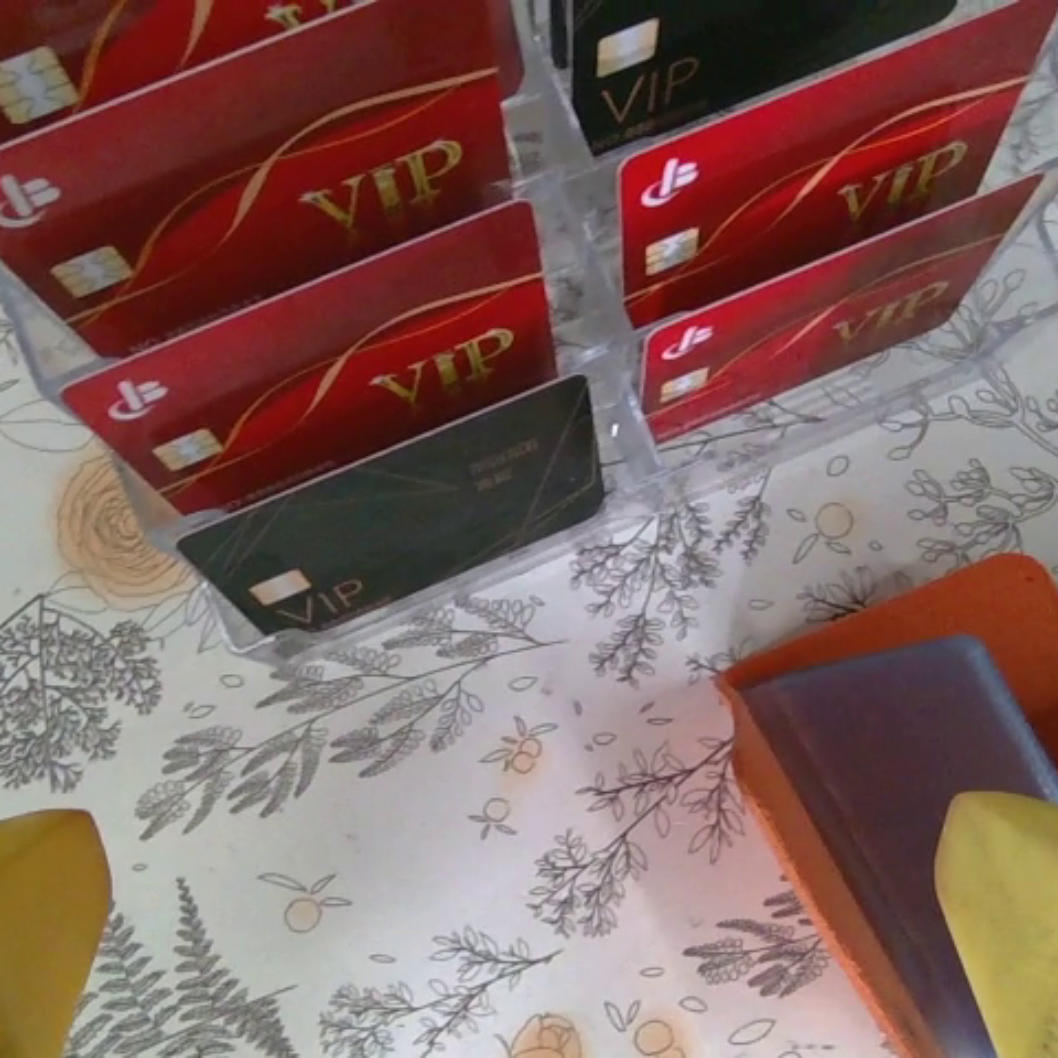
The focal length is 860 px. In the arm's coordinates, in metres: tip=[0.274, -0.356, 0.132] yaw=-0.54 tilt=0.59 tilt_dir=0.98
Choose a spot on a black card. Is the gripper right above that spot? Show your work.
Black card: at (448, 501)
Going straight down, the gripper lands at: (502, 737)
Offset right in the picture ≈ -0.011 m
Offset up in the picture ≈ 0.052 m
Picture right, in the arm's axes = (cos(yaw), sin(yaw)) = (cos(-0.54), sin(-0.54)) = (0.858, -0.514)
Picture up, in the arm's axes = (-sin(yaw), cos(yaw)) = (0.514, 0.858)
Move = offset right × picture right + offset up × picture up = -0.011 × (0.858, -0.514) + 0.052 × (0.514, 0.858) = (0.017, 0.050) m
Target = tip + move = (0.274, -0.356) + (0.017, 0.050) = (0.291, -0.306) m
Length of the move = √(0.017² + 0.050²) = 0.053 m
Lined up (within 0.02 m)? 0.053 ≥ 0.02, so no
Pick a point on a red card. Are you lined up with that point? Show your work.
Red card: at (400, 342)
Going straight down, the gripper lands at: (502, 737)
Offset right in the picture ≈ -0.018 m
Offset up in the picture ≈ 0.078 m
Picture right, in the arm's axes = (cos(yaw), sin(yaw)) = (cos(-0.54), sin(-0.54)) = (0.858, -0.514)
Picture up, in the arm's axes = (-sin(yaw), cos(yaw)) = (0.514, 0.858)
Move = offset right × picture right + offset up × picture up = -0.018 × (0.858, -0.514) + 0.078 × (0.514, 0.858) = (0.025, 0.076) m
Target = tip + move = (0.274, -0.356) + (0.025, 0.076) = (0.299, -0.280) m
Length of the move = √(0.025² + 0.076²) = 0.080 m
Lined up (within 0.02 m)? 0.080 ≥ 0.02, so no
